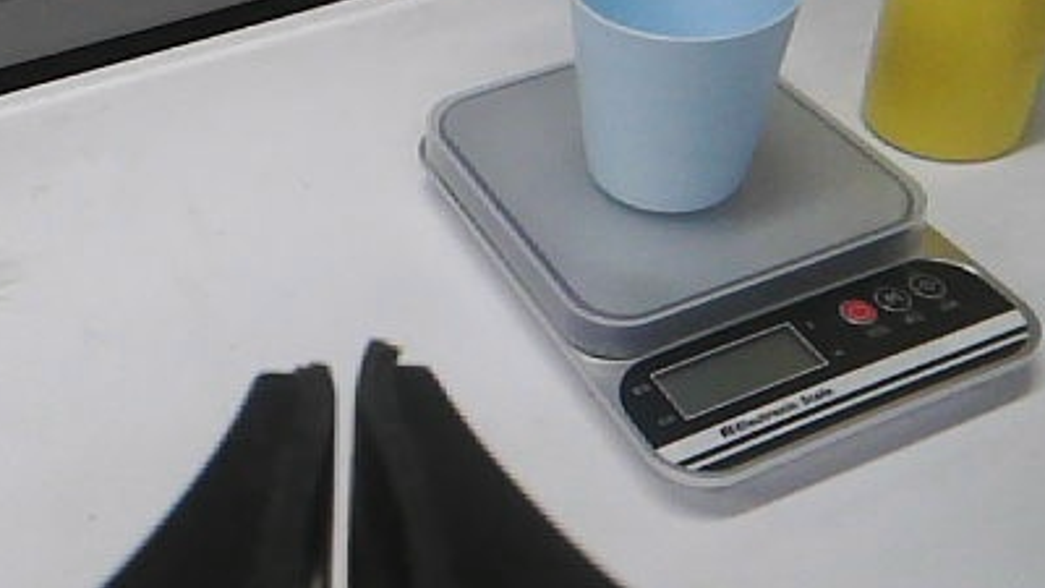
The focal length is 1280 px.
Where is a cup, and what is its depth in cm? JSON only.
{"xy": [683, 71], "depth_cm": 40.9}
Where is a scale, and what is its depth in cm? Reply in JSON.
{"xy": [724, 270], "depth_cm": 43.7}
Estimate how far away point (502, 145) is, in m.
0.500
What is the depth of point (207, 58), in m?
0.630
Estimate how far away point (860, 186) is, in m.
0.462
